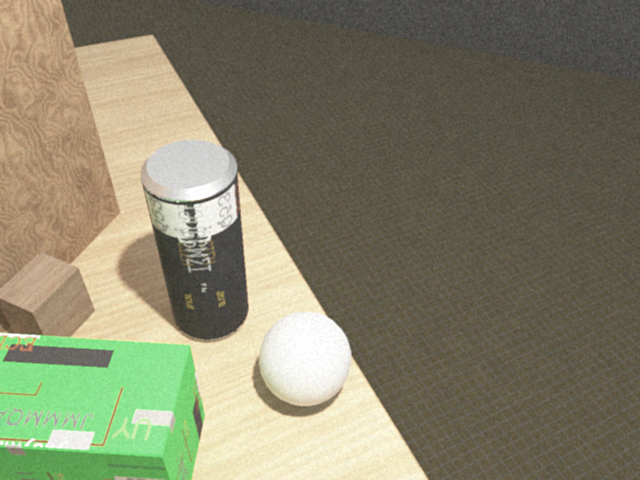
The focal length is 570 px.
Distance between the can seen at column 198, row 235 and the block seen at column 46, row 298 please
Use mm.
~117 mm.
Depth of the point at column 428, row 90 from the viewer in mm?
~2431 mm.
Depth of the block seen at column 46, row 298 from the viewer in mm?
~359 mm.
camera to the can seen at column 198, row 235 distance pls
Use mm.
~321 mm.
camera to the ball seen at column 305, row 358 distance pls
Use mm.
~327 mm.
